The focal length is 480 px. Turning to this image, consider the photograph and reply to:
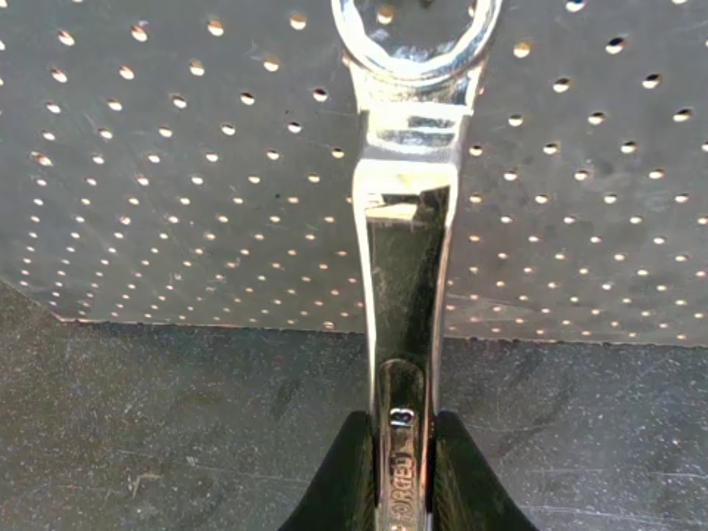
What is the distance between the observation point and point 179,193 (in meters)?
0.22

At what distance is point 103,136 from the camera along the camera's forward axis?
196mm

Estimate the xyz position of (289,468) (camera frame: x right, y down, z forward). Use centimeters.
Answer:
(-3.7, 11.9, 28.4)

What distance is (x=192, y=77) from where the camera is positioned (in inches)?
6.48

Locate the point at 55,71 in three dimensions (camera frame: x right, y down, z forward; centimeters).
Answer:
(-10.4, -6.8, 17.5)

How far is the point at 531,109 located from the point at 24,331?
1.277 ft

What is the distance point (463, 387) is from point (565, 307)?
78 millimetres

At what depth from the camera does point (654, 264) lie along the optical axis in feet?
0.68

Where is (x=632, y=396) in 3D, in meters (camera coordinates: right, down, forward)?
(0.159, 0.075, 0.261)

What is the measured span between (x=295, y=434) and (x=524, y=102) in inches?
9.03

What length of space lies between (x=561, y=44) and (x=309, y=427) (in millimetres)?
244

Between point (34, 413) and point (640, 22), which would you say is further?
point (34, 413)

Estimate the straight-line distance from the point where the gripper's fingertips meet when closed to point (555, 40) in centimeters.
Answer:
11.6

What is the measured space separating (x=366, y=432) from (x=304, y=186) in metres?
0.13

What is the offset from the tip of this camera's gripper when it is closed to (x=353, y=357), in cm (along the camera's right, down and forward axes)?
(-0.8, 2.3, 21.2)

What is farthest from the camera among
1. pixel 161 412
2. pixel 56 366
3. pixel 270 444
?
pixel 56 366

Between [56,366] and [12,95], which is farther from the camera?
[56,366]

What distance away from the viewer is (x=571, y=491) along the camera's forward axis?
0.24 meters

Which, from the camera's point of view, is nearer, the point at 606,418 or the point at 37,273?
the point at 606,418

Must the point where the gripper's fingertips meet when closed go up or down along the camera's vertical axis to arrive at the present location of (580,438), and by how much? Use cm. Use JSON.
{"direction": "down", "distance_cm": 6.1}

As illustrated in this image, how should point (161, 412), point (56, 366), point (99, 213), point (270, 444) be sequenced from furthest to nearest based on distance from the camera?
point (56, 366) > point (161, 412) > point (270, 444) > point (99, 213)

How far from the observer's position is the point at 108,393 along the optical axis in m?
0.33

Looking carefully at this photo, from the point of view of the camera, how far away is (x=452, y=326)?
288 mm

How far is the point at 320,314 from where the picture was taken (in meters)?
0.30

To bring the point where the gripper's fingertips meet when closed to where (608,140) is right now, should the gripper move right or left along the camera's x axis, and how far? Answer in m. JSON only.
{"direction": "right", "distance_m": 0.079}

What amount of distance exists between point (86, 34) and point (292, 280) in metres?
0.15

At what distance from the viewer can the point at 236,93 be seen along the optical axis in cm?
16.7
